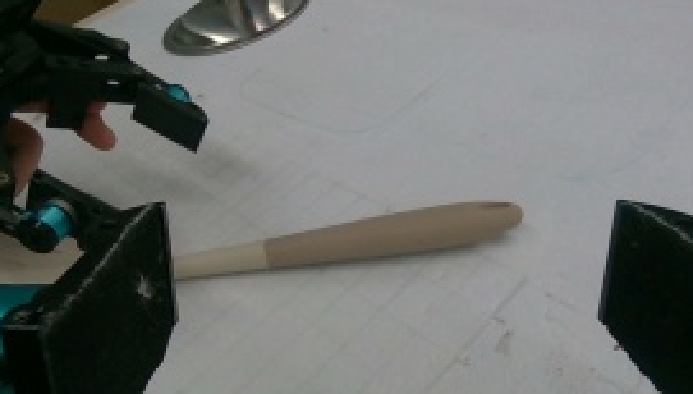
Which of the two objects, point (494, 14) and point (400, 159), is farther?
point (494, 14)

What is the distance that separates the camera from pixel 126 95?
10.88 inches

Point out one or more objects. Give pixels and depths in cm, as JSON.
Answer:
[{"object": "spatula", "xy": [351, 241], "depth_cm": 24.9}]

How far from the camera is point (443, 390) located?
202mm

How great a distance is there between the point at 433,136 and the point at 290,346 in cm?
14.9

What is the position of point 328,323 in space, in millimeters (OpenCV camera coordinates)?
(-8, 54, 236)

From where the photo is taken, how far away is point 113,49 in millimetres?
285

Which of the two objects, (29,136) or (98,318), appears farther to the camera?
(29,136)

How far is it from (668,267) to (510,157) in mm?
213

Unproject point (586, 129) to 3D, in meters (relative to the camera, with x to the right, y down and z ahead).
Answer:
(0.124, -0.035, 0.292)

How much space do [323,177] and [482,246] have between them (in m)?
0.103

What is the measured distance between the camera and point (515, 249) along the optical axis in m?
0.243

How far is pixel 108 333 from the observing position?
0.237 feet

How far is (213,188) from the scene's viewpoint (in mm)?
332

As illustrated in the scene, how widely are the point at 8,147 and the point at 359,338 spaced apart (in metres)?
0.175

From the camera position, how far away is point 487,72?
0.355m

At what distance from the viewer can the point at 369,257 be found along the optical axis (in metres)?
0.253

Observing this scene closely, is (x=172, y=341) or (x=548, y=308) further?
(x=172, y=341)
